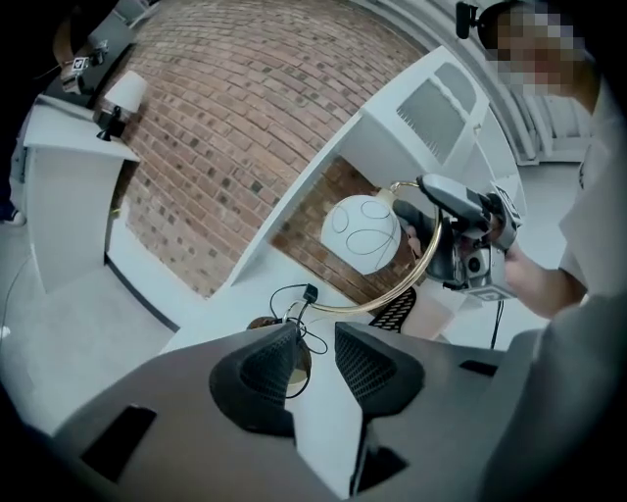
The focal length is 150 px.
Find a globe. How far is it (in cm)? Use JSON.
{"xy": [361, 232], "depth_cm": 19.7}
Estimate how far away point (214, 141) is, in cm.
48.0
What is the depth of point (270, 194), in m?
0.57
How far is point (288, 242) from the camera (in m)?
0.63
